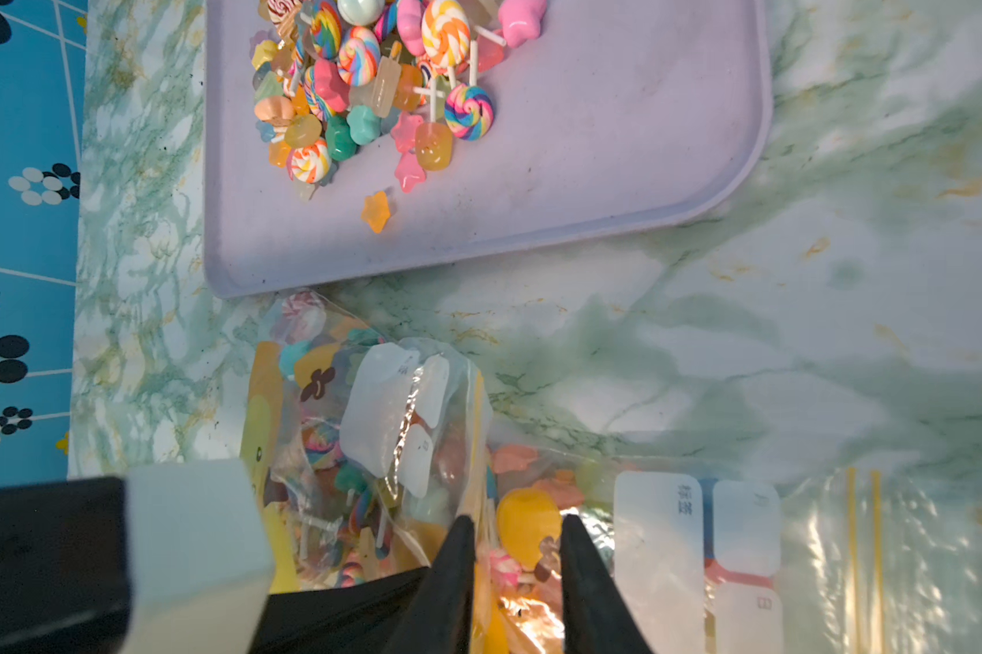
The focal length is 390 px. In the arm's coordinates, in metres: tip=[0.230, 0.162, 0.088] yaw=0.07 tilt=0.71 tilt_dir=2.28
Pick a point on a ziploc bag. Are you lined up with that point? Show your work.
Ziploc bag: pixel (367, 412)
Going straight down, the gripper lands at: (593, 460)
Error right in the image ~ -0.096 m
Error up in the image ~ 0.016 m
Image right, in the arm's axes = (cos(yaw), sin(yaw)) = (cos(0.07), sin(0.07)) = (0.998, 0.070)
Image up, in the arm's axes = (-sin(yaw), cos(yaw)) = (-0.070, 0.998)
Move = error right * image right + error up * image up = -0.096 * (0.998, 0.070) + 0.016 * (-0.070, 0.998) = (-0.097, 0.009) m
New position = tip + move = (0.230, 0.162) + (-0.097, 0.009) = (0.133, 0.171) m
Distance to move = sqrt((-0.097)**2 + 0.009**2) = 0.097 m
Lined up (within 0.02 m)? 0.097 >= 0.02, so no
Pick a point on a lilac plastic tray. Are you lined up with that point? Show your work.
Lilac plastic tray: pixel (625, 140)
Going straight down, the gripper lands at: (593, 460)
Error right in the image ~ 0.017 m
Error up in the image ~ 0.127 m
Image right, in the arm's axes = (cos(yaw), sin(yaw)) = (cos(0.07), sin(0.07)) = (0.998, 0.070)
Image up, in the arm's axes = (-sin(yaw), cos(yaw)) = (-0.070, 0.998)
Move = error right * image right + error up * image up = 0.017 * (0.998, 0.070) + 0.127 * (-0.070, 0.998) = (0.008, 0.128) m
New position = tip + move = (0.230, 0.162) + (0.008, 0.128) = (0.238, 0.290) m
Distance to move = sqrt(0.008**2 + 0.128**2) = 0.128 m
Lined up (within 0.02 m)? 0.128 >= 0.02, so no
